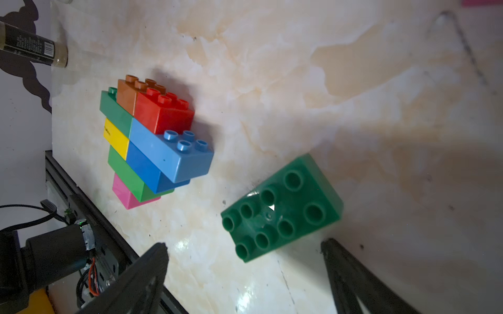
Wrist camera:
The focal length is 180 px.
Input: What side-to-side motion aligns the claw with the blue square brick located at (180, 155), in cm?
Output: left: 4.4 cm
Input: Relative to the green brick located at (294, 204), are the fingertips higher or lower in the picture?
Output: lower
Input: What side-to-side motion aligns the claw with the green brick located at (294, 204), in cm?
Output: right: 2.3 cm
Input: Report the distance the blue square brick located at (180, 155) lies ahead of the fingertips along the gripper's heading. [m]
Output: 0.041 m
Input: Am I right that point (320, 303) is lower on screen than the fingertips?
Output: yes
